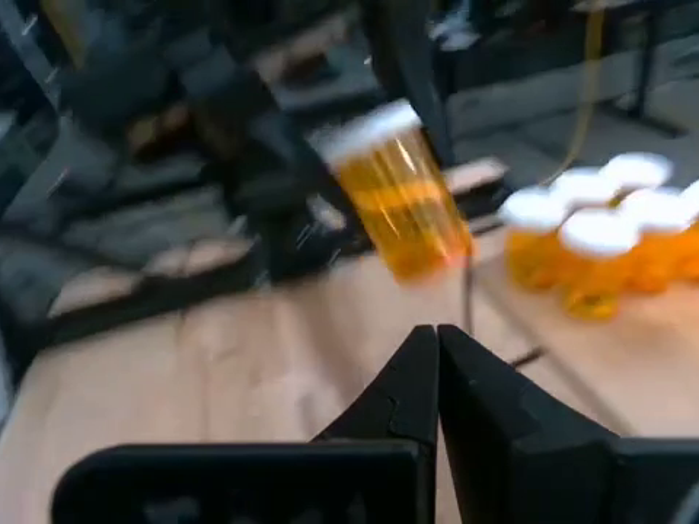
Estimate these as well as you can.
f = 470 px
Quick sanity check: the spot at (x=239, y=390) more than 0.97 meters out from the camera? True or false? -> False.
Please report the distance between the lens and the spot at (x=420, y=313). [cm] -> Around 57.5 centimeters.
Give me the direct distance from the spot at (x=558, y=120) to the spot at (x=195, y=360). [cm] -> Around 330.5 centimeters.
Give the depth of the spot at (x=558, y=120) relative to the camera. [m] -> Around 3.207 meters.
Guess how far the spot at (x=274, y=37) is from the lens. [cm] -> Around 19.6 centimeters.
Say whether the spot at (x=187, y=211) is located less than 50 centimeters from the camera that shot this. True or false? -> False.
